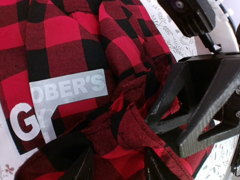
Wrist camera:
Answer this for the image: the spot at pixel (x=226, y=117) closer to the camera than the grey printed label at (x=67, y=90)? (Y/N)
Y

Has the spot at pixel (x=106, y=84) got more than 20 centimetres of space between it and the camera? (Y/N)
N

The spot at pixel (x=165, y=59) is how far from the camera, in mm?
175 millimetres

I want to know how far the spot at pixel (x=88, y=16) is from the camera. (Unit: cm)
15.8 centimetres

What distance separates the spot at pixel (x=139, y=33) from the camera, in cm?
19.1 centimetres

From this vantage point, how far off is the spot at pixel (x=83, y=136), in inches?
3.8 inches

